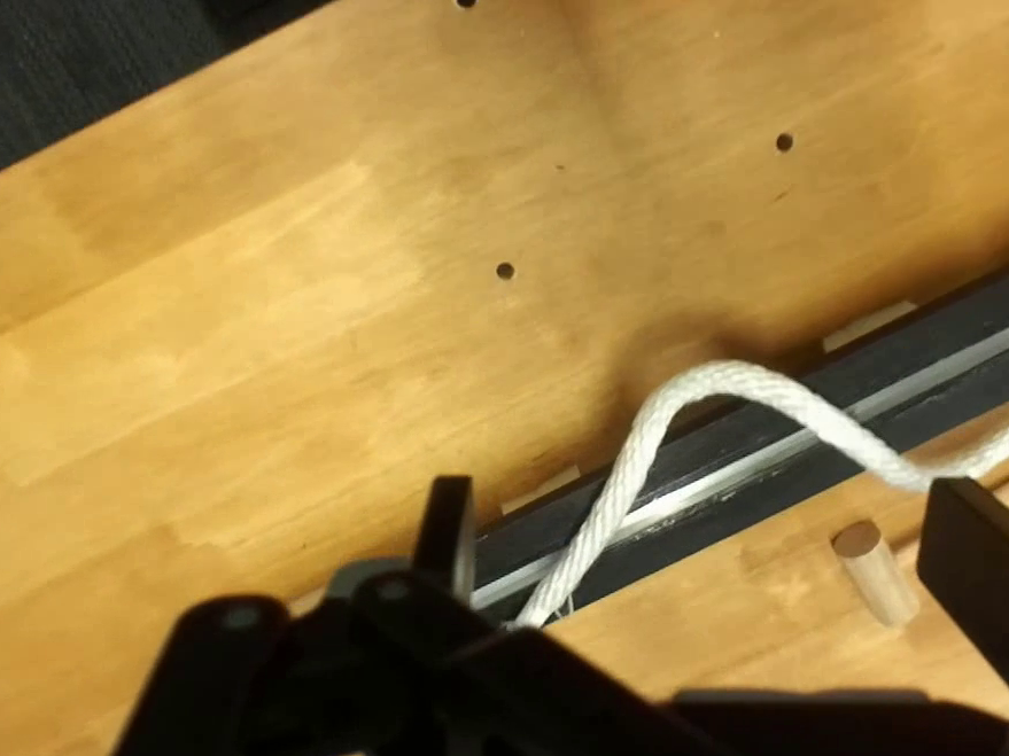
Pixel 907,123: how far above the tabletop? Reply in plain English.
It's 0.0 inches up.

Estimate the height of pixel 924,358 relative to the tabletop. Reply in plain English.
Its height is 2.1 inches.

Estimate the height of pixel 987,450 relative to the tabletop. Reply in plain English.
Its height is 0.9 inches.

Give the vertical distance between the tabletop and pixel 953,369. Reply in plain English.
It's 2.0 inches up.

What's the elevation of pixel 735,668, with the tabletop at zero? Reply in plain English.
It's 0.0 inches up.

